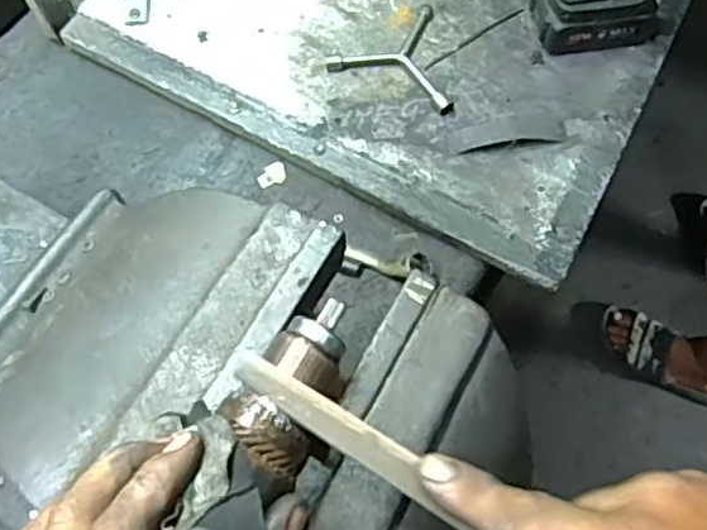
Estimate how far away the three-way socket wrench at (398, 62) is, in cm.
74.8
